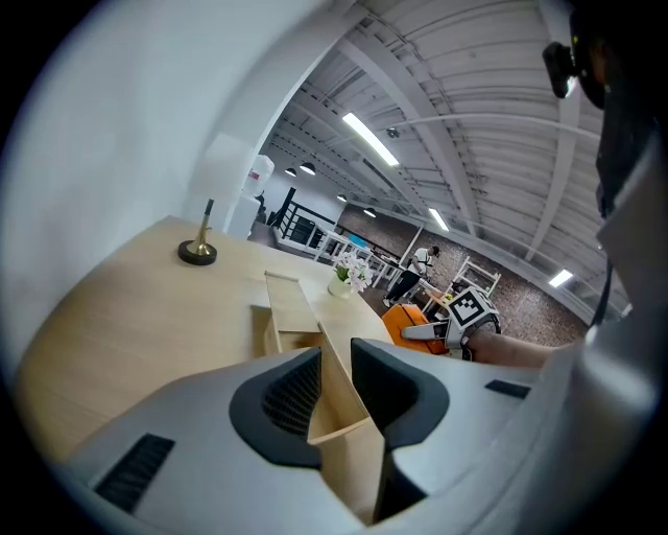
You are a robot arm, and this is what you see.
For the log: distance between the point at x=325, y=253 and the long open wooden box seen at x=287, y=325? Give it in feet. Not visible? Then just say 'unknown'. Somewhere around 11.5 ft.
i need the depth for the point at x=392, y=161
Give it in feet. That's 6.8 ft.
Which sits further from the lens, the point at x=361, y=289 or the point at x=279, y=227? The point at x=279, y=227 is deeper.
